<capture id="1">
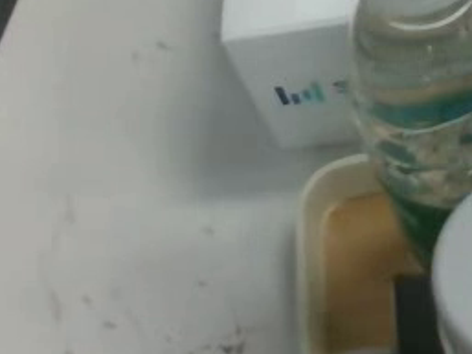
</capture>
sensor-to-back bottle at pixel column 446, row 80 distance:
278 mm.
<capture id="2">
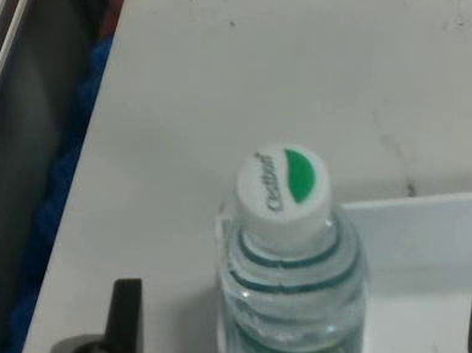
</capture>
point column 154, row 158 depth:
493 mm.
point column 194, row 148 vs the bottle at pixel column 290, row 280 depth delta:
208 mm.
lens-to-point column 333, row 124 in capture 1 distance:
441 mm.
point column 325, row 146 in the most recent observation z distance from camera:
478 mm.
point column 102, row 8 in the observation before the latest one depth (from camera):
533 mm.
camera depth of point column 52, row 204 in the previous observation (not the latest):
485 mm.
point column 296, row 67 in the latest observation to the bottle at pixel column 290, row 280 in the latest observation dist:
260 mm.
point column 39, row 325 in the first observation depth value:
457 mm.
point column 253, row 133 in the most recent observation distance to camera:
492 mm.
